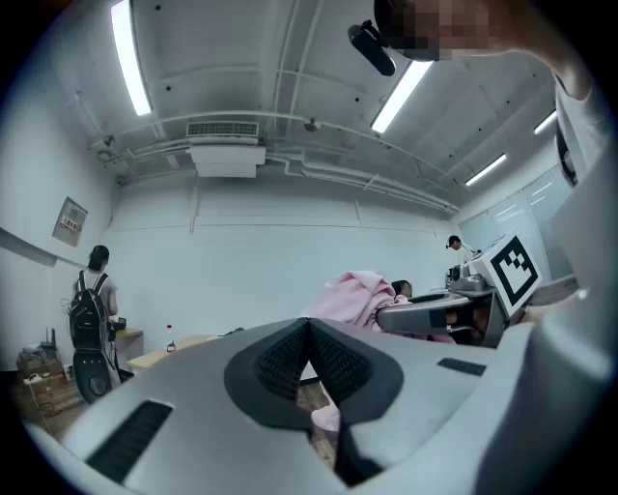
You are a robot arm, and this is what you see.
State how much farther from the camera the surface at (288, 220) is than the surface at (382, 310).

2.01 m

The pink cloth near (353, 296) — depth?

0.16 m

What distance is there between the surface at (253, 120) and the surface at (288, 220)?

1.59 m

What's the spatial distance between the pink cloth near (353, 296) and the surface at (270, 160)?

2.37 m

Find the depth of the surface at (340, 221).

2.42 m

Note to self: check how much farther the surface at (253, 120) is from the camera than the surface at (437, 309).

1.53 m

